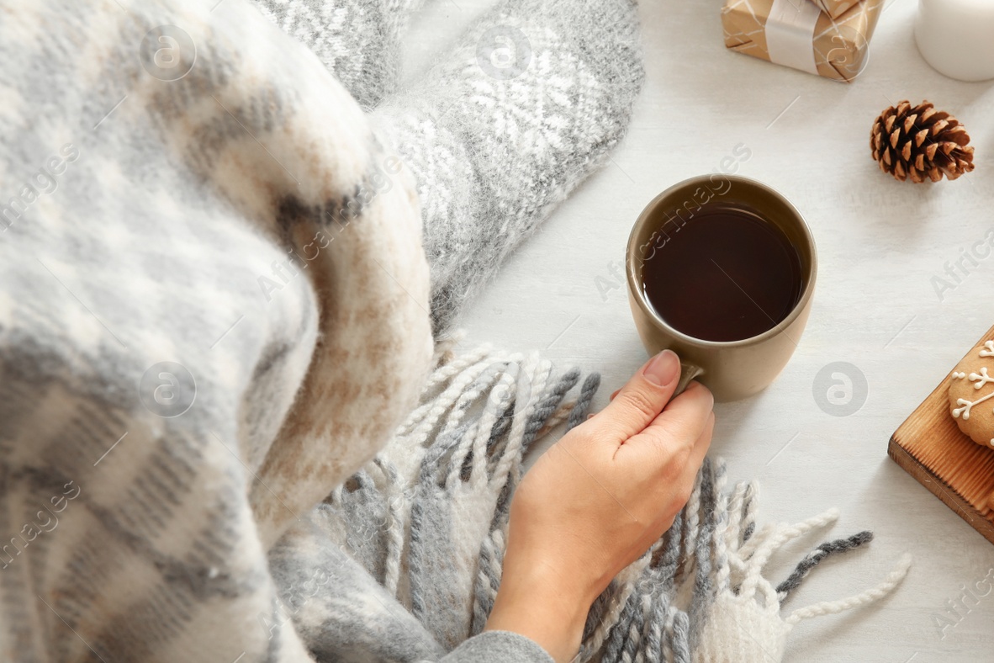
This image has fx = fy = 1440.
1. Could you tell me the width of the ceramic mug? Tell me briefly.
Width-wise, the ceramic mug comes in at 8.5 cm.
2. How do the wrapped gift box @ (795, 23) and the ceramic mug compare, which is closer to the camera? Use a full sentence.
Of the two, the wrapped gift box @ (795, 23) and the ceramic mug, the one nearest the camera is the ceramic mug.
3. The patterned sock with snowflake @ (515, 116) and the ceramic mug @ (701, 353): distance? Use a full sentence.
The ceramic mug @ (701, 353) lies at a distance from the patterned sock with snowflake @ (515, 116) of about 19.7 cm.
